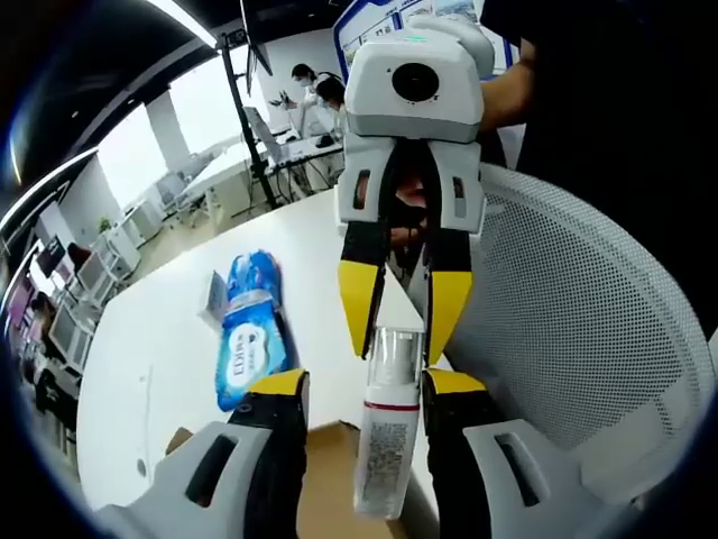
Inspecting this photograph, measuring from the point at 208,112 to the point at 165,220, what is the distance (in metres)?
2.228

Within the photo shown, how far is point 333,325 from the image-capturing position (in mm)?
355

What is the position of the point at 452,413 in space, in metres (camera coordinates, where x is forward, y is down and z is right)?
(0.070, 0.052, 0.031)

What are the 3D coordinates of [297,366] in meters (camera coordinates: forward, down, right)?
(0.311, 0.142, -0.100)

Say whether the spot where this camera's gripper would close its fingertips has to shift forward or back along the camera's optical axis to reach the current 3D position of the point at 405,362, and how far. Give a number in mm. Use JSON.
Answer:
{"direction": "back", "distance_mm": 21}

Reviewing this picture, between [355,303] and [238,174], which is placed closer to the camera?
[355,303]

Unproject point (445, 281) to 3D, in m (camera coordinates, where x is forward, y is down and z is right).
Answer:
(0.109, 0.006, 0.038)

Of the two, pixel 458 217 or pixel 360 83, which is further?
pixel 458 217

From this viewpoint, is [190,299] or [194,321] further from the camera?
[190,299]

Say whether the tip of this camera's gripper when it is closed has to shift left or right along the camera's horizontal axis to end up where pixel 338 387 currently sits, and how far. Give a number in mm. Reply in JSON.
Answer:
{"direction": "left", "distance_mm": 35}

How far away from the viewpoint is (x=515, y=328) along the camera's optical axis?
223 millimetres

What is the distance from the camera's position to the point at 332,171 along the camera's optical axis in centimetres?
168.7

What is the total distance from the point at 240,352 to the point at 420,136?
13.52 inches

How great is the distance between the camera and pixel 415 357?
0.106 m

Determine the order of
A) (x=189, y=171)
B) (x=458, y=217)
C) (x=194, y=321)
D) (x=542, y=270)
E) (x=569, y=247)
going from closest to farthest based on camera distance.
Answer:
(x=458, y=217), (x=569, y=247), (x=542, y=270), (x=194, y=321), (x=189, y=171)

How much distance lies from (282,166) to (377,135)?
2.356 feet

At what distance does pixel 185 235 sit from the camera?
2.661 metres

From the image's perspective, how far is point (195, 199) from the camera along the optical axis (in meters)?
2.835

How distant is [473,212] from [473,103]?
2.37 inches

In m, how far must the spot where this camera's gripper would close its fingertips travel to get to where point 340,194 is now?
0.092

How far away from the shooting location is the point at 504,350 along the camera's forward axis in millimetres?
235

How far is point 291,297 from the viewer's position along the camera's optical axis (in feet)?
1.355

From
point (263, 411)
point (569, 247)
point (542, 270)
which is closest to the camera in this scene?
point (263, 411)

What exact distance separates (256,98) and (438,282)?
4726mm

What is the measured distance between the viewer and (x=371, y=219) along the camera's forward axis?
12.3 centimetres

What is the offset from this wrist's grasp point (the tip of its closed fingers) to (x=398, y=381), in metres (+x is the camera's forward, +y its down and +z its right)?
(-0.024, 0.002, 0.017)

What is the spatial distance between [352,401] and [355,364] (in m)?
0.053
